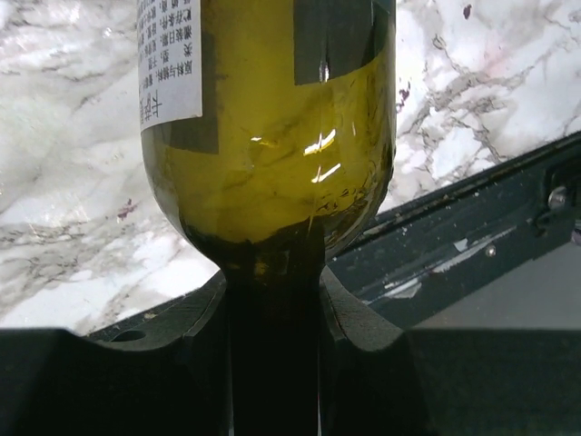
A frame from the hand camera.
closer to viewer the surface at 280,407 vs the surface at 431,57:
The surface at 280,407
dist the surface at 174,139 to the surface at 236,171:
1.9 cm
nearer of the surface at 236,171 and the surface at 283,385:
The surface at 236,171
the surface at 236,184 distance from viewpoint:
9.0 cm
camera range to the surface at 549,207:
39.6 cm
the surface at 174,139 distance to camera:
9.2 cm
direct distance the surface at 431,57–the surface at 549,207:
24.3 cm
